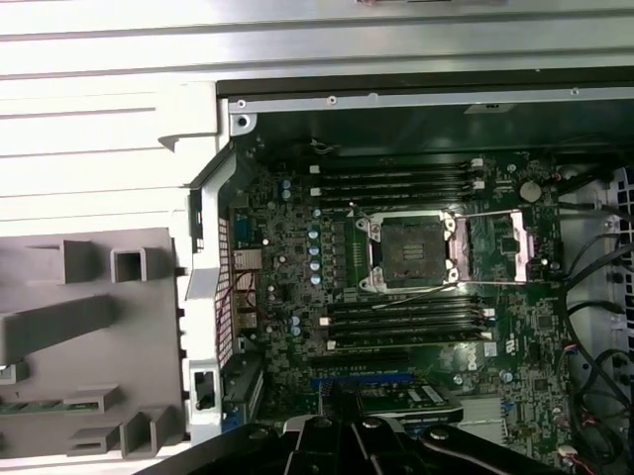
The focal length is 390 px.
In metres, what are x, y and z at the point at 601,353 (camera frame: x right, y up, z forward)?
(0.268, -0.104, 0.363)

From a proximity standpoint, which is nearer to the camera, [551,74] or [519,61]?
[551,74]

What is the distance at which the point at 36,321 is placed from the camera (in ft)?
0.873

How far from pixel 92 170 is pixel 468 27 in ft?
1.300

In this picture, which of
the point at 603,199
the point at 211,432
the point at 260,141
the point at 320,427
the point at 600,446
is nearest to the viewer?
the point at 320,427

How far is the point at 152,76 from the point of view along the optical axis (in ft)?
1.259

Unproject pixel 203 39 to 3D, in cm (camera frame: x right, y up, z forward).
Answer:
(-11.1, 20.2, 38.5)

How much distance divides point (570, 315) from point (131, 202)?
17.14 inches

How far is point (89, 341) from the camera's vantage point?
1.213 feet

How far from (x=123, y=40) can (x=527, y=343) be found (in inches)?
19.23

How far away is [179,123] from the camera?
8.38 inches

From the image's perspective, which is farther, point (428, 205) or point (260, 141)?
point (428, 205)

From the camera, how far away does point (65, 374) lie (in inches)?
14.48

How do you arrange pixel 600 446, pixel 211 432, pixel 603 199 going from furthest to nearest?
pixel 603 199 > pixel 600 446 > pixel 211 432

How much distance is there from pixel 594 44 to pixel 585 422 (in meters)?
0.364

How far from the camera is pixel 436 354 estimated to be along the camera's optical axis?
14.28 inches

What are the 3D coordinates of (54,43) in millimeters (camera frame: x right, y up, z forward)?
(-257, 197, 383)

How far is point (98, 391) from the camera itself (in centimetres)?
36.0

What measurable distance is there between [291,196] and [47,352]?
276 millimetres

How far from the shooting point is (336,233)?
1.174 feet

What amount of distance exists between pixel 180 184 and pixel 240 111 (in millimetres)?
52

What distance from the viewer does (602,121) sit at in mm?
276

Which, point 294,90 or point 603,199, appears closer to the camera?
point 294,90
